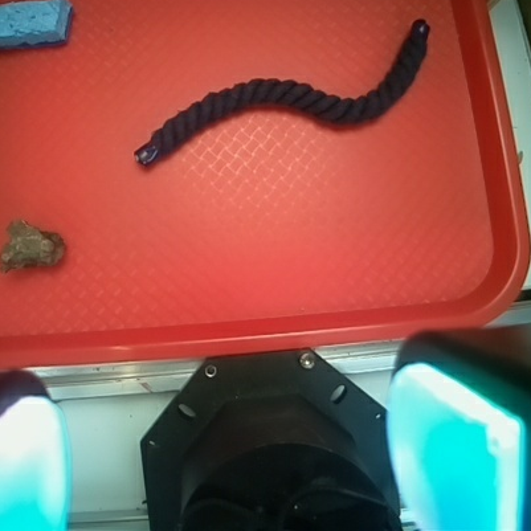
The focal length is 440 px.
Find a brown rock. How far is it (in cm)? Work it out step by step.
Pixel: (31, 246)
Edges: (3, 247), (62, 240)
Apparent size = sqrt((62 - 3)^2 + (247 - 240)^2) = 59 px
True size: about 3.5 cm
Depth = focal length * true size / apparent size = 440 * 3.5 / 59 = 26.1 cm
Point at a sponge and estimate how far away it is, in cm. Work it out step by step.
Pixel: (20, 21)
Edges: (17, 1), (21, 48)
Apparent size = sqrt((21 - 17)^2 + (48 - 1)^2) = 47 px
True size: about 3.3 cm
Depth = focal length * true size / apparent size = 440 * 3.3 / 47 = 30.9 cm
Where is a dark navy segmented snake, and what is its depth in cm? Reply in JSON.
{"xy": [288, 102], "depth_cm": 28.3}
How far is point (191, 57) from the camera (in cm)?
29.5
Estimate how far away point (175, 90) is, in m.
0.293
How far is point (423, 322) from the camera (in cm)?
26.6
